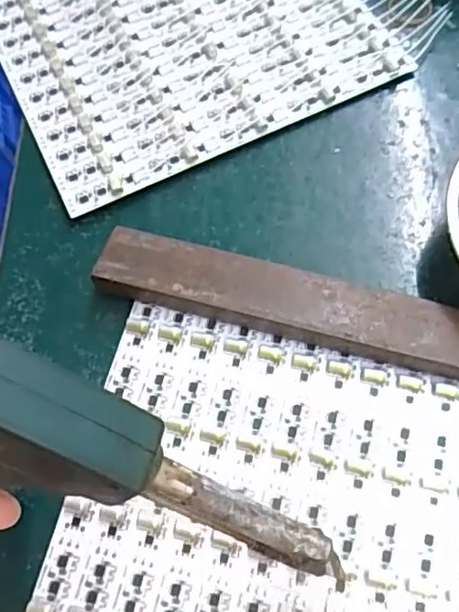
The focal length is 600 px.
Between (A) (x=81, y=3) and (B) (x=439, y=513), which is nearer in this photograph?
(B) (x=439, y=513)

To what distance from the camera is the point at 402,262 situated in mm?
323

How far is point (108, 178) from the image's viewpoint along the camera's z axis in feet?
1.187

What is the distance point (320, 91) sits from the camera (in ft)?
1.196

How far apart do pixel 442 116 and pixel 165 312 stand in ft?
0.662

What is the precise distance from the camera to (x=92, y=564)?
279 mm

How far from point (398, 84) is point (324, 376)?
0.631 ft

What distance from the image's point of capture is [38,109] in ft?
1.319

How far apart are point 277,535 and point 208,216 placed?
0.193 m

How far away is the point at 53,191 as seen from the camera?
14.72 inches

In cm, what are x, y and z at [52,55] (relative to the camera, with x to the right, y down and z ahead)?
(-11.6, -16.6, 41.3)

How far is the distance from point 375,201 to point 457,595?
0.680 feet

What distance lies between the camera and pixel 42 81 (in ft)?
1.340

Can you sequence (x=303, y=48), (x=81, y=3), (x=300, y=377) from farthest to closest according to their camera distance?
1. (x=81, y=3)
2. (x=303, y=48)
3. (x=300, y=377)

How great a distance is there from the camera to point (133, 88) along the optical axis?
0.394 m

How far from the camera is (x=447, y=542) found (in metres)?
0.265

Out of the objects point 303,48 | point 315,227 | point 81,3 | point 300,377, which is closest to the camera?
point 300,377

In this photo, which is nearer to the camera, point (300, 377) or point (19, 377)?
point (19, 377)

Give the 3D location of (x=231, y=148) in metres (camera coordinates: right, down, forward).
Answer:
(0.002, -0.095, 0.367)

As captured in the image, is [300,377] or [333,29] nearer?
[300,377]

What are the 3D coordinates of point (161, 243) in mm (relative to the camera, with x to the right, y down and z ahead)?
(-36, -34, 330)

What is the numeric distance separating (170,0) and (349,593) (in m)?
0.383

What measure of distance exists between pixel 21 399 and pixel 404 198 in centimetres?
24.2
